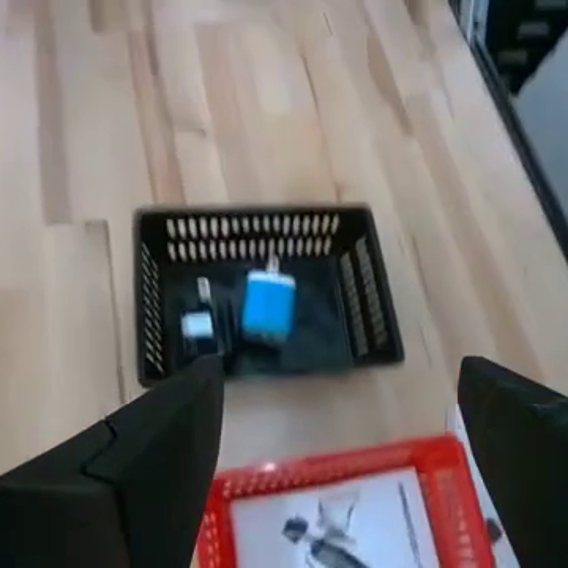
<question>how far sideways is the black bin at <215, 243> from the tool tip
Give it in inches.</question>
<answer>Left by 2.7 in</answer>
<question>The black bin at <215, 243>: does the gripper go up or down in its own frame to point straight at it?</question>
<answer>Down</answer>
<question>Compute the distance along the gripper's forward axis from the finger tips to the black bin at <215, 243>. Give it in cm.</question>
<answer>24.7 cm</answer>
